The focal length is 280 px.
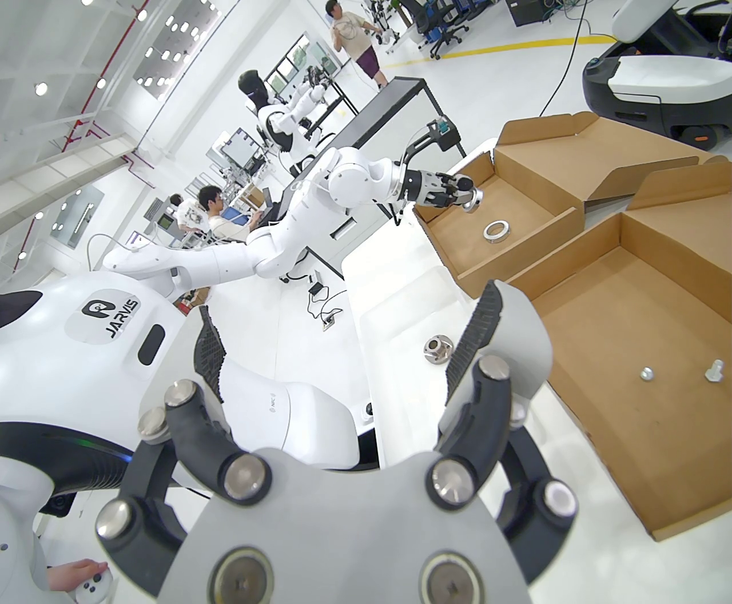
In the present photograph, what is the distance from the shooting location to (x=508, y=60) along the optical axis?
2.498m

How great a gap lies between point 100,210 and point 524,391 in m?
7.298

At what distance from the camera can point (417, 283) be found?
0.516 meters

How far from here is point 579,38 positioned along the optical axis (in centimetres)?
193.3

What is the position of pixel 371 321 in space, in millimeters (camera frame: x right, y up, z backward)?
(37, -59, -566)

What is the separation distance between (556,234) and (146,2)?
21.847 ft

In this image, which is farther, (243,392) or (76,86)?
(76,86)

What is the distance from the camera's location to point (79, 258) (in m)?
5.121

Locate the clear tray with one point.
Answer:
(389,304)

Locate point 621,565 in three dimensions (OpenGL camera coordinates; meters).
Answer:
(0.266, -0.267, -0.224)

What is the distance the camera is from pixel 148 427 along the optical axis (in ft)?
0.244

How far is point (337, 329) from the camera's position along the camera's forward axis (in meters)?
2.188

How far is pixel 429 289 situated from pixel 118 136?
294.31 inches

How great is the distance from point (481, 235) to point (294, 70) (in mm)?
5376

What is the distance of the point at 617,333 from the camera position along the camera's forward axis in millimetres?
335

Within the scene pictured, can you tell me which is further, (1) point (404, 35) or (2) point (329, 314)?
(1) point (404, 35)

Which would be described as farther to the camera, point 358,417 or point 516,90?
point 516,90

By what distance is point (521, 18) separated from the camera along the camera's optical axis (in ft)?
8.712
